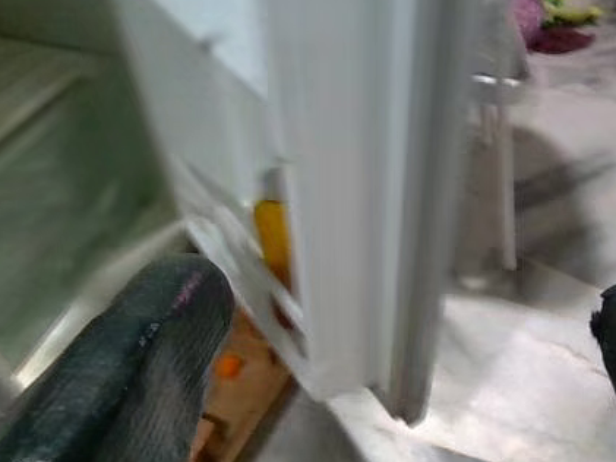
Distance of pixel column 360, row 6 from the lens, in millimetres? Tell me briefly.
Along the camera's viewing axis, pixel column 360, row 6 is 337 mm out.
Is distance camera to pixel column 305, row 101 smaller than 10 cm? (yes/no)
No
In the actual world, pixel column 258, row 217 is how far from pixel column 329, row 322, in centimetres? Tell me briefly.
Straight-line distance, pixel column 258, row 217 to pixel column 329, row 322: 12.6 cm.
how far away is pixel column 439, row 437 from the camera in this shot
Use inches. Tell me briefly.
Pixel column 439, row 437 lies at roughly 34.3 in from the camera.
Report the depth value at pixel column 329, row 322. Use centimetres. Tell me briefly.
The depth of pixel column 329, row 322 is 52.8 cm.
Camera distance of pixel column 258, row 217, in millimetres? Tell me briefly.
Seen from the camera, pixel column 258, row 217 lies at a depth of 578 mm.
